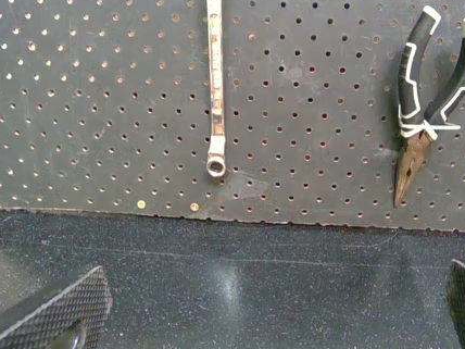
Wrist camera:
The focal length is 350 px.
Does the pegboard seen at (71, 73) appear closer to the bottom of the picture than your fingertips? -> No.
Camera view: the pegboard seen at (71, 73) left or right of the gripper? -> Left.
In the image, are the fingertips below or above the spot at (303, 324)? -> Above.
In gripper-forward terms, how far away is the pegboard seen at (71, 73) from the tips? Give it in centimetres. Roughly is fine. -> 23 centimetres.
